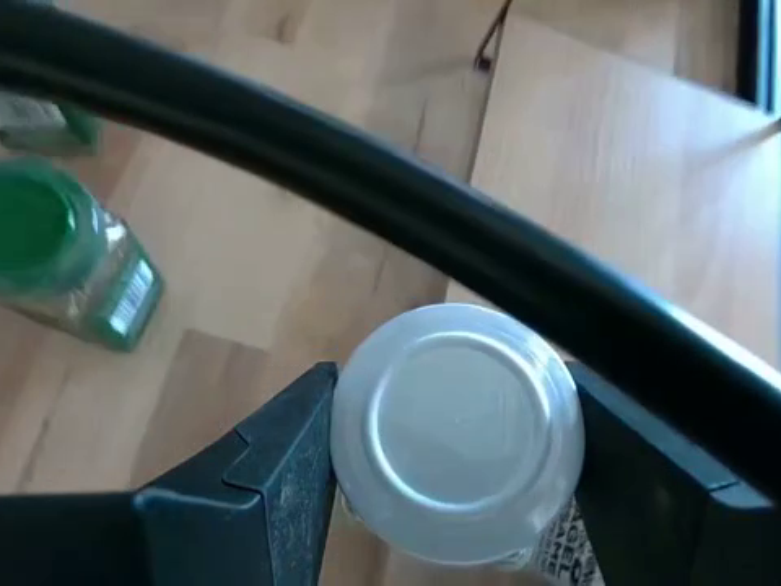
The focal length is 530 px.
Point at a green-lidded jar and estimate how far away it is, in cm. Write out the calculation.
Position in the image: (30, 243)
Endpoints: (17, 310), (80, 185)
Apparent span = sqrt((80 - 17)^2 + (310 - 185)^2) = 140 px
Physical span ≈ 4.4 cm
Depth = focal length * physical span / apparent span = 530 * 4.4 / 140 = 16.7 cm
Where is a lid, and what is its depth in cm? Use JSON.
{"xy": [458, 417], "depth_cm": 8.7}
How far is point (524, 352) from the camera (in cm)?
9.2
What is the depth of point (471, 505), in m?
0.082
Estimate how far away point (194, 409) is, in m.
0.257
